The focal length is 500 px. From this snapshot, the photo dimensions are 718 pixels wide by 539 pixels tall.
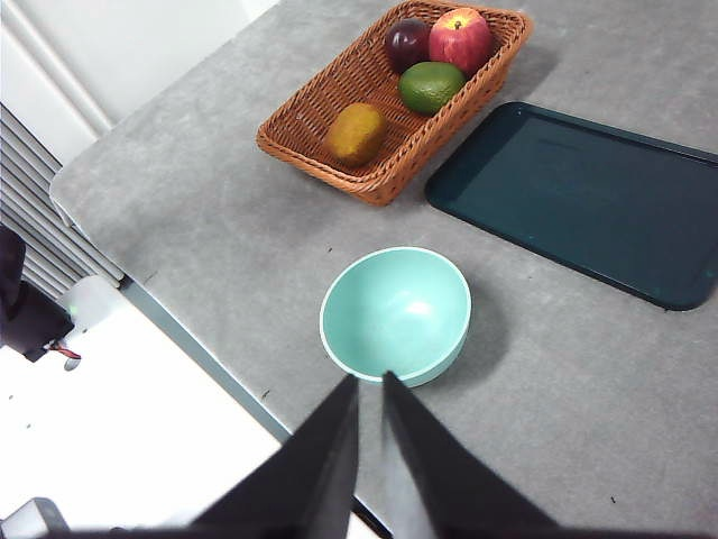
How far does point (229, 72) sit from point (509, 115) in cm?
45.4

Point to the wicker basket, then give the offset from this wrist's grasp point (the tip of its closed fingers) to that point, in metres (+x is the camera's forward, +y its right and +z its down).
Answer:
(303, 126), offset (0.467, -0.076, -0.195)

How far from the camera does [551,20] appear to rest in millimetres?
637

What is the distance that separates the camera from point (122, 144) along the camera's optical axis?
74.5cm

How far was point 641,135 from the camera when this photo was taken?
1.588ft

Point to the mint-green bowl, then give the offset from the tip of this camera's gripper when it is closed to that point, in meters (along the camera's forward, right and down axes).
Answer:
[395, 313], offset (0.307, 0.022, 0.009)

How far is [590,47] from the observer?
0.586m

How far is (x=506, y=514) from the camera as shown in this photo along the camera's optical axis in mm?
68

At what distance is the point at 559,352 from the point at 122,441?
377mm

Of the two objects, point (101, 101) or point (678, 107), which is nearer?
point (678, 107)

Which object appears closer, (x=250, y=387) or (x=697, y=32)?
(x=250, y=387)

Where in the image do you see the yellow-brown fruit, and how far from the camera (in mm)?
(357, 134), 522 mm

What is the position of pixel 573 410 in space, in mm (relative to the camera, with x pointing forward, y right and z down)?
(363, 147, 102)

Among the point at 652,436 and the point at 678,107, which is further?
the point at 678,107

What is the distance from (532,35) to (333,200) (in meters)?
0.330

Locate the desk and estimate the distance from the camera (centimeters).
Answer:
[560,371], 38.2 centimeters

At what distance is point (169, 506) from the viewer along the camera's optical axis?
401mm

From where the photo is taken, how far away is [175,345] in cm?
49.8

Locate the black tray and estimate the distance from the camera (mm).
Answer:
(583, 197), 464 mm

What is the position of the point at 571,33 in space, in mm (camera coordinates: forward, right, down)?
(612, 245, -283)

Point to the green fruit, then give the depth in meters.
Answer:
[431,87], 0.536 meters

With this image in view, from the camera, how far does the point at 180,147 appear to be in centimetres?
69.9

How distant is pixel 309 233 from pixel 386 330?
16.1cm
